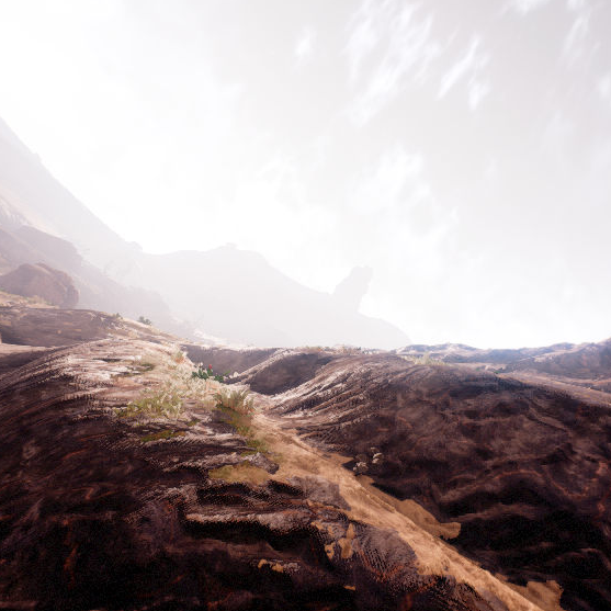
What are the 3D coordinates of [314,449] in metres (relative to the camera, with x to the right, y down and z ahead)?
(0.11, 2.05, 5.11)

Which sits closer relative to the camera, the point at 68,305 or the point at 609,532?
the point at 609,532

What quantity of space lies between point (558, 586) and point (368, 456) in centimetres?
226

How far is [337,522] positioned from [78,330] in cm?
2178

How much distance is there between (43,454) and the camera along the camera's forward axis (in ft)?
10.7

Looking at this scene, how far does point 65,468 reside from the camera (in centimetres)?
305

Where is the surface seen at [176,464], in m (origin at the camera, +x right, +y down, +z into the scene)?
(-1.17, 1.42, 3.15)

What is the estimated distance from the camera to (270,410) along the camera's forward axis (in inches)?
295

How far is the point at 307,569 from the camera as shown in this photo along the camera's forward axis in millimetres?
2397

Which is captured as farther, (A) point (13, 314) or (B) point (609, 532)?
(A) point (13, 314)

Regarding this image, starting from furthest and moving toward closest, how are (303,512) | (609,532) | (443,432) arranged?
(443,432) > (609,532) > (303,512)

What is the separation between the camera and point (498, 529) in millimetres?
4070

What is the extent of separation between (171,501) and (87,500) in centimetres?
68

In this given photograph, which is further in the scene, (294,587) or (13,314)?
(13,314)

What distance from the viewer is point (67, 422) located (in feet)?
12.2

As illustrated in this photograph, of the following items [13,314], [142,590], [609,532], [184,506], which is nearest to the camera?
[142,590]

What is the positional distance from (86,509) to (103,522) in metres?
0.26

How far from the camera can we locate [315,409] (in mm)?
6866

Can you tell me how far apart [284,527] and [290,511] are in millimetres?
171

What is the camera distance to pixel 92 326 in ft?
69.0

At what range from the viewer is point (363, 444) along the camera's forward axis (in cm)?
532

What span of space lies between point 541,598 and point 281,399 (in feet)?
17.9

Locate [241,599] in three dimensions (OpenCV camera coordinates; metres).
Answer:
(-0.39, 1.76, 2.15)
